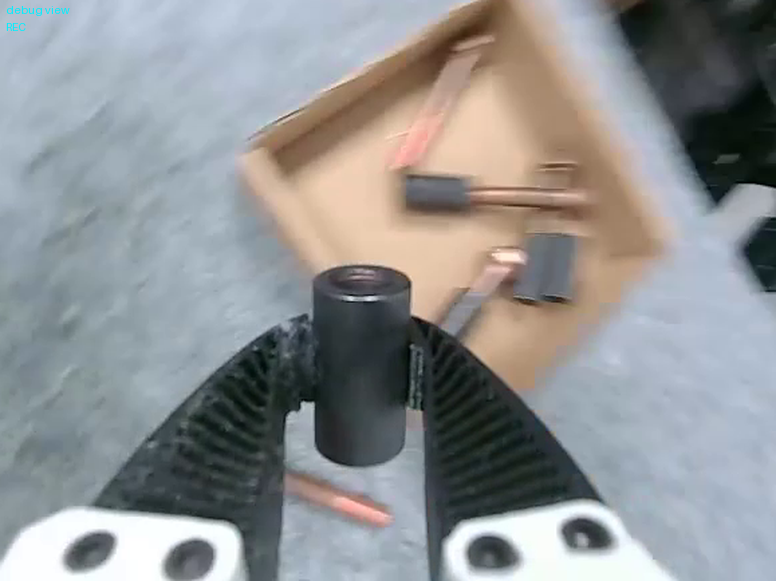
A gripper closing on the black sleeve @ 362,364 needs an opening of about 0.8 inches.
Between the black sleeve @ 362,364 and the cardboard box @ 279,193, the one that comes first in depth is the black sleeve.
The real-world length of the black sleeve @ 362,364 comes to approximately 1.7 inches.
